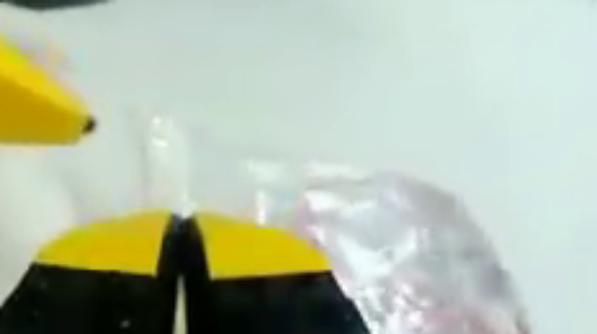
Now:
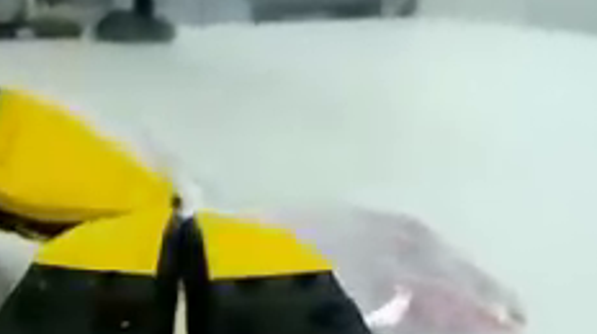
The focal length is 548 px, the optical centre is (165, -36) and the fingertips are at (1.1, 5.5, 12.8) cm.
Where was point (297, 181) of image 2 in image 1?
[312, 109]
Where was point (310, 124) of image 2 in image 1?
[326, 43]
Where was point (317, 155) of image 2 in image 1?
[333, 81]
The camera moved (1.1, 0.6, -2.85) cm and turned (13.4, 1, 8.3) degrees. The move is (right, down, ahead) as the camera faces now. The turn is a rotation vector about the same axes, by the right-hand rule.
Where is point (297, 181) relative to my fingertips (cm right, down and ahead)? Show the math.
Match in image 1: (312, 109)
Lens distortion: too large to triangulate
Depth by eye ≈ 26.7 cm
Right of the camera ≈ 7.0 cm
Down from the camera ≈ 11.5 cm
From the fingertips = (right, down, depth) - fingertips = (7.0, 11.5, 26.7) - (1.1, 5.5, 12.8) = (5.9, 6.0, 13.9) cm
Between the fingers? no
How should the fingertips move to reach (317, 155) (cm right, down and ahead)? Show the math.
Match in image 1: (333, 81)
Lens distortion: too large to triangulate
Depth by eye ≈ 30.7 cm
Right of the camera ≈ 9.2 cm
Down from the camera ≈ 11.6 cm
From the fingertips = (right, down, depth) - fingertips = (9.2, 11.6, 30.7) - (1.1, 5.5, 12.8) = (8.1, 6.1, 17.9) cm
Between the fingers? no
